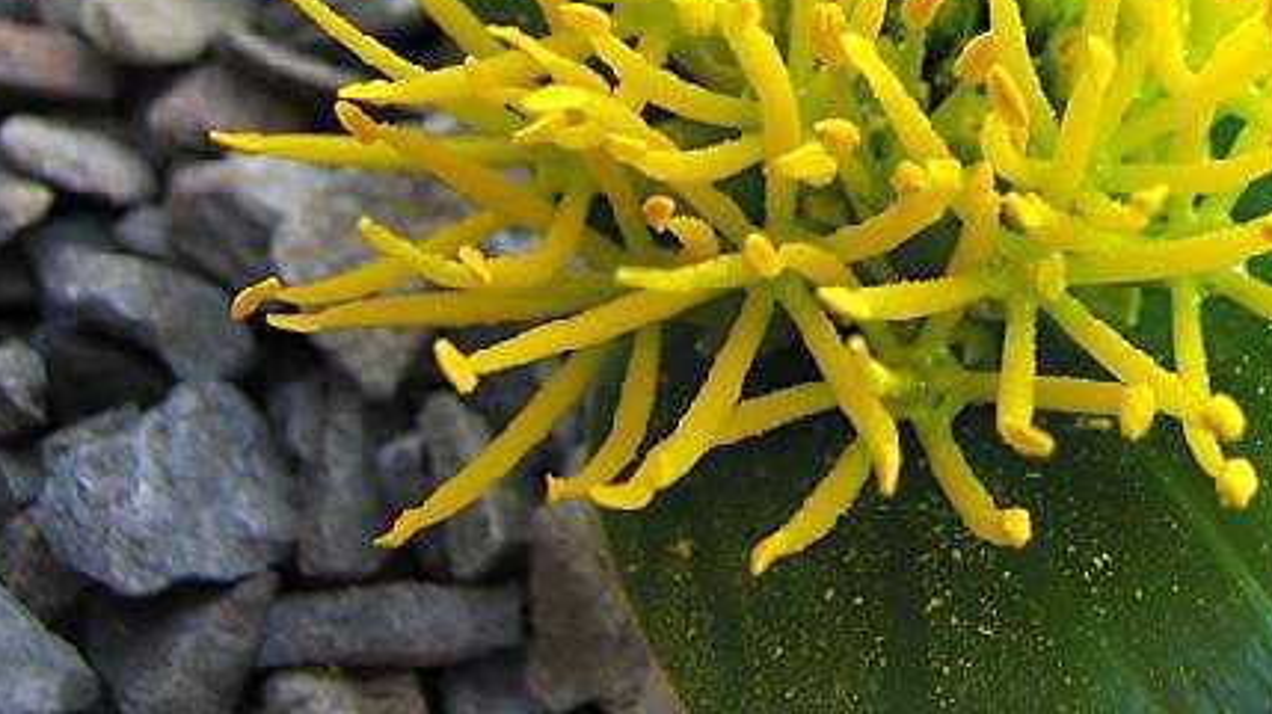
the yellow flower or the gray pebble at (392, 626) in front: the yellow flower
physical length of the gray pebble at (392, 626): 1.2 centimeters
